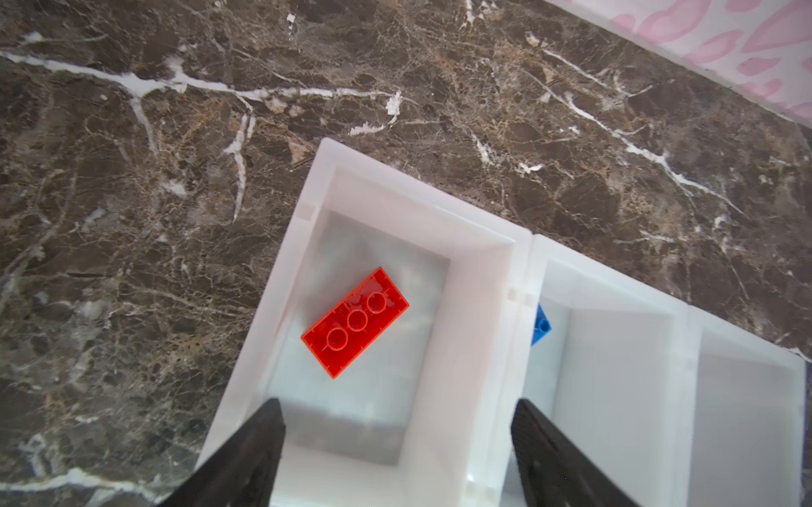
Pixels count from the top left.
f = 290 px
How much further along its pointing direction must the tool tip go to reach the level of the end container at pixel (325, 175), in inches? 2.8 in.
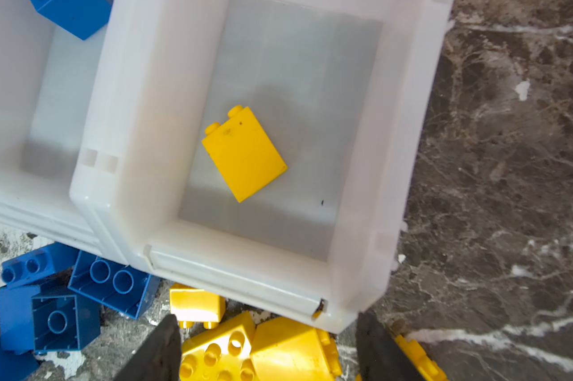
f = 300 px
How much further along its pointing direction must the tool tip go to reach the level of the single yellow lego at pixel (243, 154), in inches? 3.3 in.
